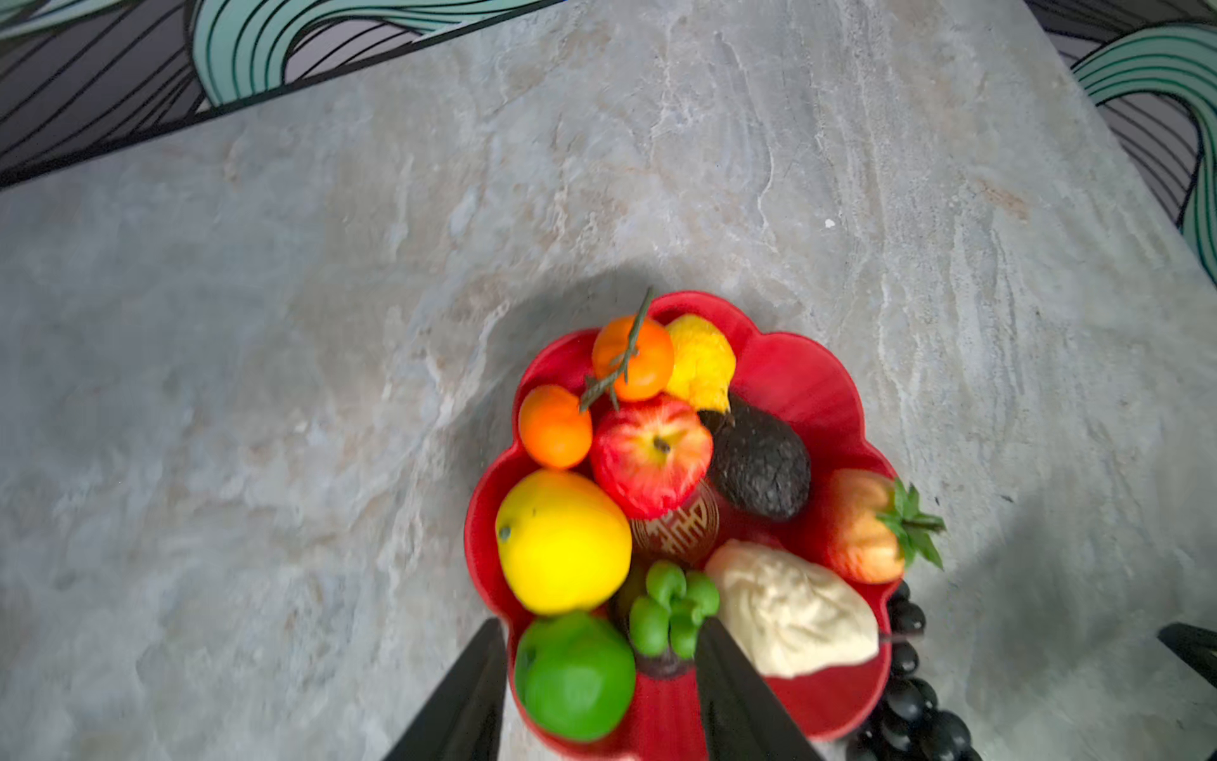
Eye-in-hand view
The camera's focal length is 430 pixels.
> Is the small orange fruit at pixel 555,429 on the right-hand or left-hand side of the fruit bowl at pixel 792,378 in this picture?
Left.
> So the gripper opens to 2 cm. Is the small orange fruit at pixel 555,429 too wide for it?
Yes.
